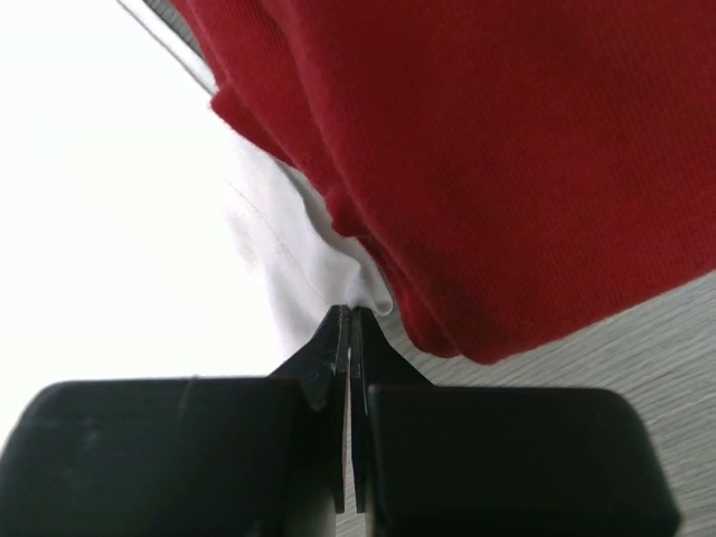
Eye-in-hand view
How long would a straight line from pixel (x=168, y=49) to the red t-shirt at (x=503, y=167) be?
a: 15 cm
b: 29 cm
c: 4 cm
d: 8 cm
a
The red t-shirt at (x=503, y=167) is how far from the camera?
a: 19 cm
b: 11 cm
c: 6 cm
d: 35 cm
c
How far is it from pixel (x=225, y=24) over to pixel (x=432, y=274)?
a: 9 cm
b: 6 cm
b
